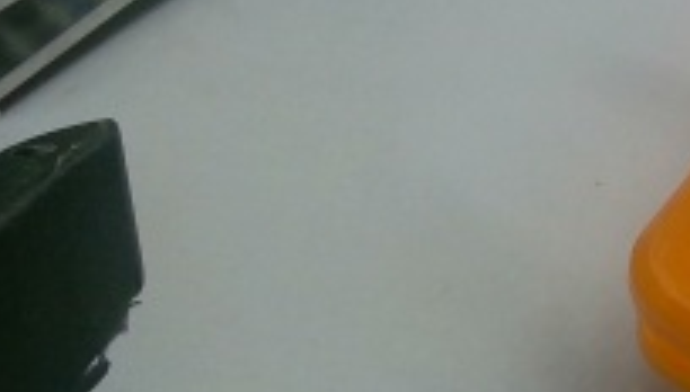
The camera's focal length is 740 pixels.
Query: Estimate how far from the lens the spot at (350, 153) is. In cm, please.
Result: 24.1
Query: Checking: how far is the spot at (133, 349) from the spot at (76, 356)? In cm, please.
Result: 14.6
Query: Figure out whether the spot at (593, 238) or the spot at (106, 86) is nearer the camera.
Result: spot at (593, 238)
